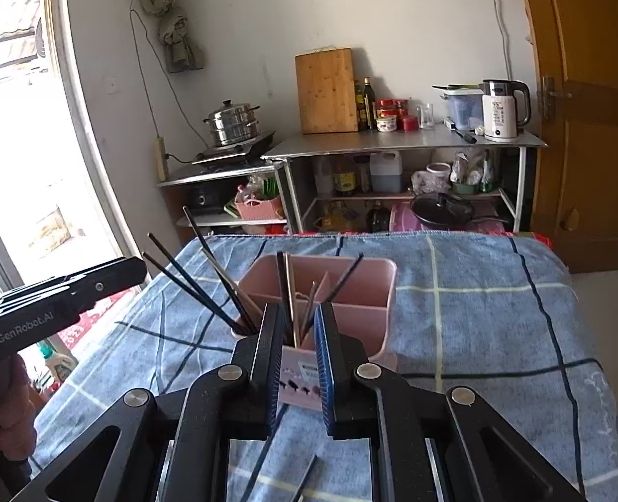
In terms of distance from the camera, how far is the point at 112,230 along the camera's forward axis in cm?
133.2

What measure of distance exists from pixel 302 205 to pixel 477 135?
0.87 meters

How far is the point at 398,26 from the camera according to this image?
3.856ft

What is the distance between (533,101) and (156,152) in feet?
6.41

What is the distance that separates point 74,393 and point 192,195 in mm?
1438

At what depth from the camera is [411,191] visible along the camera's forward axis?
58.04 inches

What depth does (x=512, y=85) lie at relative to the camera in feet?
2.72

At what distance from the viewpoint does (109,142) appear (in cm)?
117.3

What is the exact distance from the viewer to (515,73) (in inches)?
43.29

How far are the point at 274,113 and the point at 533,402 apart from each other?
1734 millimetres

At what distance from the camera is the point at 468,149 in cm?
122.2

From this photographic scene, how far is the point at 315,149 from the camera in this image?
1.25m

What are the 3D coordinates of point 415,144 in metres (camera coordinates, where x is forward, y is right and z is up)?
(1.114, 0.426, 0.419)

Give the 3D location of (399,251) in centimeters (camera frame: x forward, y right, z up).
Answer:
(52.7, 16.1, -0.2)

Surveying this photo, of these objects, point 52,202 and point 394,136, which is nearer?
point 394,136

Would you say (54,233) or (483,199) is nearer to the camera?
(483,199)

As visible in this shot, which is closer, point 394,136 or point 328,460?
point 328,460
